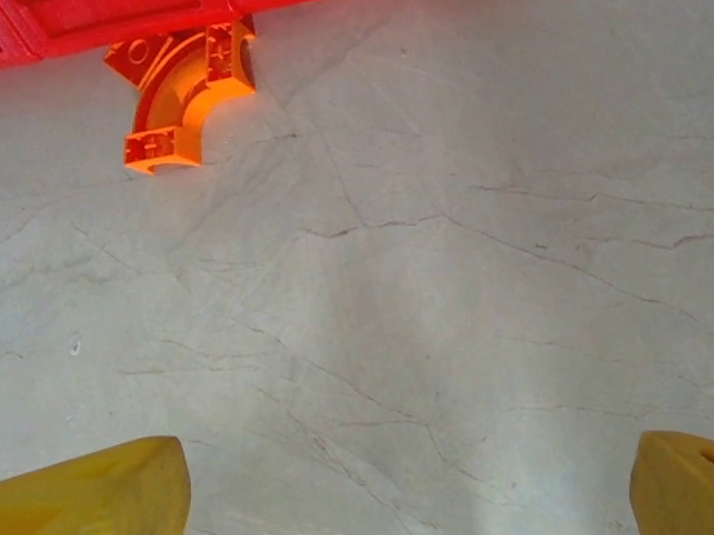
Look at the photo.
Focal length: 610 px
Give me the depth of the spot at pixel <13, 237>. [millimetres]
It's about 350 millimeters away.
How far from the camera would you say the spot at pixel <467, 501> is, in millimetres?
Around 238 millimeters.
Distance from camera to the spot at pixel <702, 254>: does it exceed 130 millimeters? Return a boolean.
true
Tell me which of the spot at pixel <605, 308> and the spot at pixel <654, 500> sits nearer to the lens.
The spot at pixel <654, 500> is closer to the camera.
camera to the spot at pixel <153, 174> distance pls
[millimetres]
Its depth is about 314 millimeters.
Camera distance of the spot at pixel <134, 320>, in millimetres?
310 millimeters.
